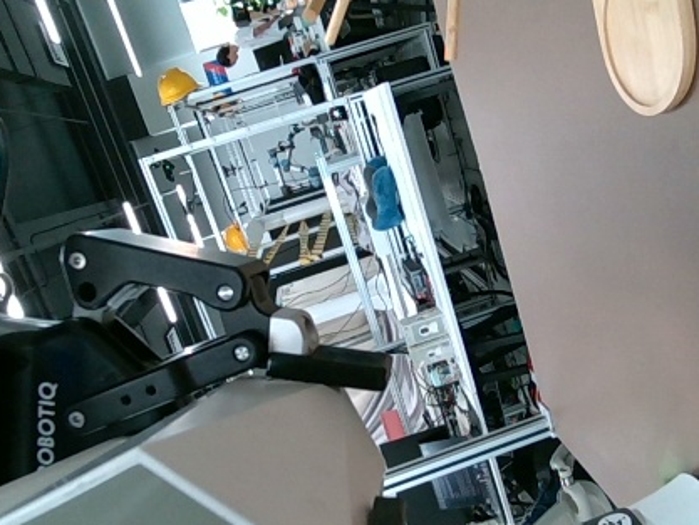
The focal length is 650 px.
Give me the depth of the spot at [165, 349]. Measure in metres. Somewhere near 0.252 m.
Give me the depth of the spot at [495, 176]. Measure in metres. Somewhere near 1.200 m.
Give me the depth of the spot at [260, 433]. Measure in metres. Somewhere near 0.160 m.
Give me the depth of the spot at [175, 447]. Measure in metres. Somewhere near 0.146 m.
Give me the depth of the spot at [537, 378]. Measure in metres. Somewhere near 1.371 m.
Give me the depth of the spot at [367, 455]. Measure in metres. Somewhere near 0.181 m.
